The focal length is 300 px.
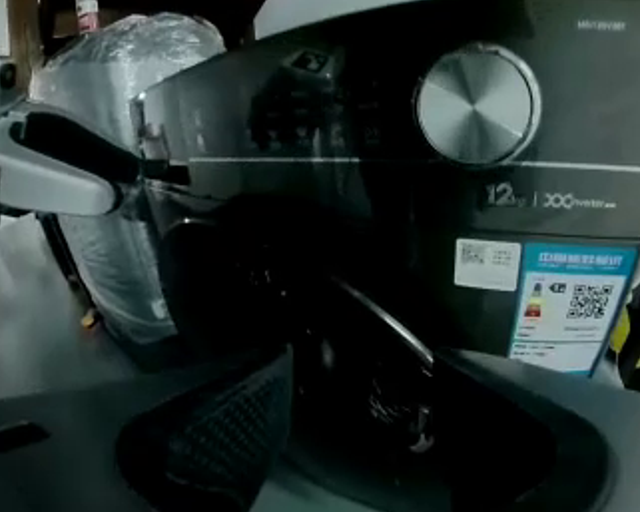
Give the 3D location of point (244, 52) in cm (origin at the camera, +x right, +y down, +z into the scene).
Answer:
(-6.5, -15.7, 20.3)

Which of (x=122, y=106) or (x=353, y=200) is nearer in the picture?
(x=353, y=200)

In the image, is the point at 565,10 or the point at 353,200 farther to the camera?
the point at 353,200

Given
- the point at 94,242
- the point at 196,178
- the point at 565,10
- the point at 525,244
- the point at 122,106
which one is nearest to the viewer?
the point at 565,10

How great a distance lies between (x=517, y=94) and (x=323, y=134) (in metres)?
0.12

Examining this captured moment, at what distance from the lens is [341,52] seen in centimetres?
16.0

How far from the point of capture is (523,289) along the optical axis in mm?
165

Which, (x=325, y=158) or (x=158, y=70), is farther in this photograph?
(x=158, y=70)

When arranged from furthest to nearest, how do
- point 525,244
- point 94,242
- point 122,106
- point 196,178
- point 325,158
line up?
1. point 94,242
2. point 122,106
3. point 196,178
4. point 325,158
5. point 525,244

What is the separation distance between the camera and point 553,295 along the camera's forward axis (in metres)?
0.16

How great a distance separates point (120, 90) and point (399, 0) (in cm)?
135.2

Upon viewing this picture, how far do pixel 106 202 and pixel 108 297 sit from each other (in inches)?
35.40

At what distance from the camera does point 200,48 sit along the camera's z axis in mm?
721

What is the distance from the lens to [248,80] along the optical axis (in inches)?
8.36

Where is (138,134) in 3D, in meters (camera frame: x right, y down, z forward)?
(-0.277, -0.170, 0.399)

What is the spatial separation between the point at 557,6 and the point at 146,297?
95.1 cm

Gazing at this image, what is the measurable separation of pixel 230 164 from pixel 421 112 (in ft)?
0.61

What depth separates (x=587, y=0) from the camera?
78 mm

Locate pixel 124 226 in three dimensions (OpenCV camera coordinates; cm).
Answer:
(-50.9, -6.2, 72.8)

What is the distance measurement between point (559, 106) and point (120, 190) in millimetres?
264

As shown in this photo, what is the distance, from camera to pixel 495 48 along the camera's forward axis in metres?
0.11

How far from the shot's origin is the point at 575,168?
11.9 centimetres

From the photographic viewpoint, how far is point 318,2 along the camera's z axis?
4.416 feet
